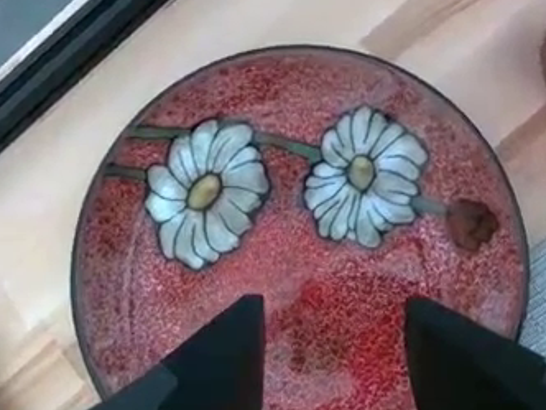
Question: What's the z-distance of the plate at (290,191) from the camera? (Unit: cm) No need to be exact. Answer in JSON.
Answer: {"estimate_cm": 27}

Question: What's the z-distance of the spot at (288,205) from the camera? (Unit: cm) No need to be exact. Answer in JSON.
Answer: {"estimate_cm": 27}

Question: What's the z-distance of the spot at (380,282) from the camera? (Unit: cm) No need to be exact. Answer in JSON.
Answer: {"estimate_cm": 25}

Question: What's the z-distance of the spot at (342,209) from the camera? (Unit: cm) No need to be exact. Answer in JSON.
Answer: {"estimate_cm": 26}

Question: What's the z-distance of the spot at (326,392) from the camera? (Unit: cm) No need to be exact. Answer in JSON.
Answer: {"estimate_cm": 25}

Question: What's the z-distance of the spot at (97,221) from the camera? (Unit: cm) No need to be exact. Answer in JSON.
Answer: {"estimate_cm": 28}

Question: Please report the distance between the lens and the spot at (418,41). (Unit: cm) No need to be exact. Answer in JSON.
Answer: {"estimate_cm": 28}

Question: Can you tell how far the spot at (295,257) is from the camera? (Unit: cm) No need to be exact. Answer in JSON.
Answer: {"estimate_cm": 26}

